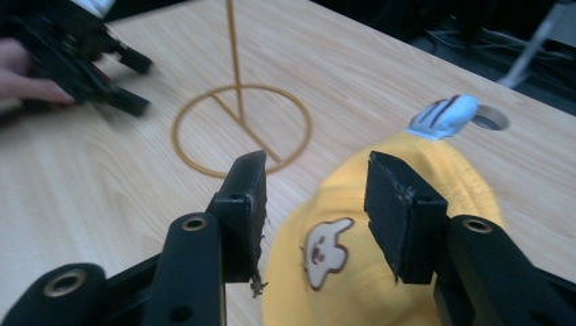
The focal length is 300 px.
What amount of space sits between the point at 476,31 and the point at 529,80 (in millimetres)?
374

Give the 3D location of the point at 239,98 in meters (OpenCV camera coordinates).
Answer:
(-0.052, -0.069, 0.320)

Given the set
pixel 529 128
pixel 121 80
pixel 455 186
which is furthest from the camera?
pixel 121 80

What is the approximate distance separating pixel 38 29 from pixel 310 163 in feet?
0.990

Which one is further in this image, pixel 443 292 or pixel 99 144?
pixel 99 144

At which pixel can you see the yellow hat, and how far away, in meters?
(353, 270), 0.142 meters

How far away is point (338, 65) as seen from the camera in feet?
1.444

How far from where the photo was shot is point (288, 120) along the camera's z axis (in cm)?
35.7

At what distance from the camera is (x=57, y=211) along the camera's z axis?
0.269 m

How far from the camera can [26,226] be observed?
10.17 inches

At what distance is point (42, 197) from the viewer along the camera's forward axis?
10.95 inches

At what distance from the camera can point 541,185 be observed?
0.299 meters

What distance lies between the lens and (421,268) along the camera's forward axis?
0.250ft

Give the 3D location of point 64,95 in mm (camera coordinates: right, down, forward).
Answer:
(-246, -74, 323)

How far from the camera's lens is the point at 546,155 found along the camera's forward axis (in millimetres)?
327

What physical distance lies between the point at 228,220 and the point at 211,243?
0.011 m

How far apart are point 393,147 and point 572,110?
1.775m

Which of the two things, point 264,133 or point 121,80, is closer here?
point 264,133
